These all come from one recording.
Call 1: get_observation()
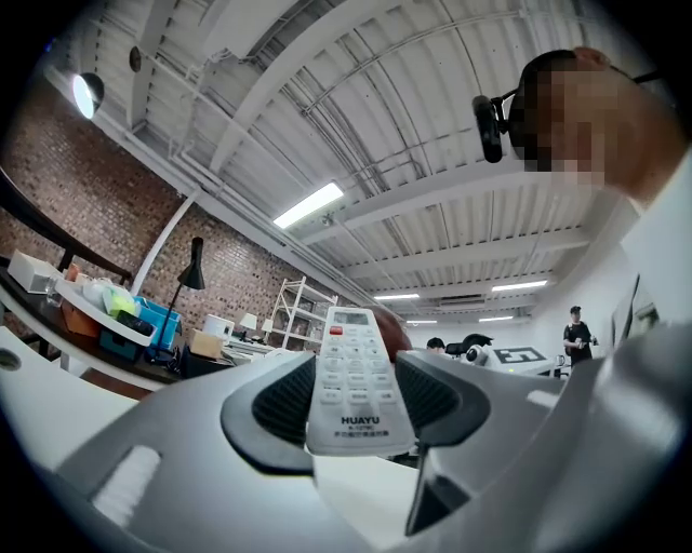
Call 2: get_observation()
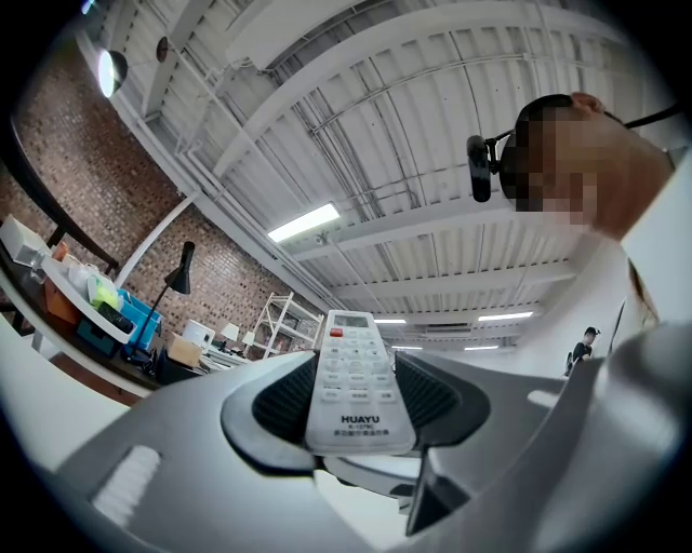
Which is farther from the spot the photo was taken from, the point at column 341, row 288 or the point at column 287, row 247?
The point at column 341, row 288
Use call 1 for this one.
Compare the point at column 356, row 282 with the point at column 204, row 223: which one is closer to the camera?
The point at column 204, row 223
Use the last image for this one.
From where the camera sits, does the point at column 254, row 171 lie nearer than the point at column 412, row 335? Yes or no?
Yes
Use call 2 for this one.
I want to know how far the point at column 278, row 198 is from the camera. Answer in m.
2.34m
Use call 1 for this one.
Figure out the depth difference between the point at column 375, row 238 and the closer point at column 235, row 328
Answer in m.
0.79m
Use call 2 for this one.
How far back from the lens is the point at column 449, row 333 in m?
4.11m
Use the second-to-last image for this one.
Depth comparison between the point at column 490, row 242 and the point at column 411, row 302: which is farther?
The point at column 411, row 302
